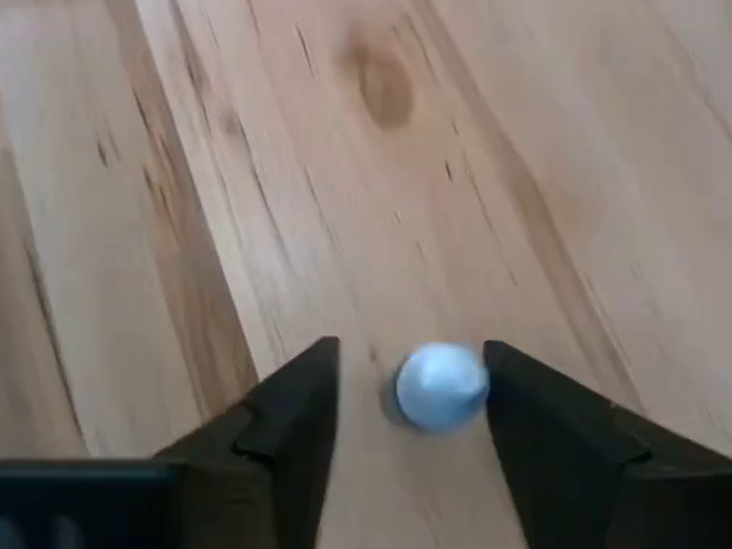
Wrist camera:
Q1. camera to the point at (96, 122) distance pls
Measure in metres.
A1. roughly 0.149 m

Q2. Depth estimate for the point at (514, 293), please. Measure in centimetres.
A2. roughly 14.6 cm

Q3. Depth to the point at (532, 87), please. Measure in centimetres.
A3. roughly 17.0 cm

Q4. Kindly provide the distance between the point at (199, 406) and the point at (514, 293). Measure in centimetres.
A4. roughly 9.4 cm

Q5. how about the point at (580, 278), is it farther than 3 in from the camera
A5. yes

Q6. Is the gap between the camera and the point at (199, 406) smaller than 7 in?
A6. yes

